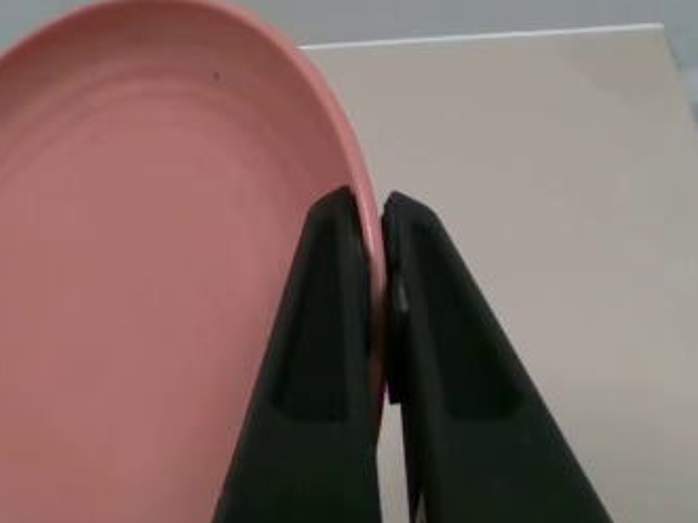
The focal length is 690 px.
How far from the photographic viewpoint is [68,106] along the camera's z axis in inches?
6.71

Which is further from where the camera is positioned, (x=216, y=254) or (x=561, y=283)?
(x=561, y=283)

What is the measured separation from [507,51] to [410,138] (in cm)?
16.7

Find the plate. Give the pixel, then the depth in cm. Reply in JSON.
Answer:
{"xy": [74, 294], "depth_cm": 16.4}

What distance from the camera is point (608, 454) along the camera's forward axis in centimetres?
31.5

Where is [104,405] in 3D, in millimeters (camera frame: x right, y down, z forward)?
(-55, 32, 154)

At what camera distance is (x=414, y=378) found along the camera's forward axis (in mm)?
89

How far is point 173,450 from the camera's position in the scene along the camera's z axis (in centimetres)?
14.3

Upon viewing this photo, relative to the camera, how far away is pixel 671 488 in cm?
29.9

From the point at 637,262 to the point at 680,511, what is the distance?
0.508 feet

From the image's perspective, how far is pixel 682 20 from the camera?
0.630 meters

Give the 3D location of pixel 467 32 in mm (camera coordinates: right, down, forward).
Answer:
(116, -227, 680)

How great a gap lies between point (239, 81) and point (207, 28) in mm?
14

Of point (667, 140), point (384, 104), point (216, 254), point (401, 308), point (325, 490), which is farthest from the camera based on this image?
point (384, 104)

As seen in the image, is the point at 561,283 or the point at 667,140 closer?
the point at 561,283

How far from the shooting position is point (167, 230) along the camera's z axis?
155 millimetres

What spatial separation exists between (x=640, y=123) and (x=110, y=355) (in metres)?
0.466

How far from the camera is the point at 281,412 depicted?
0.262 ft
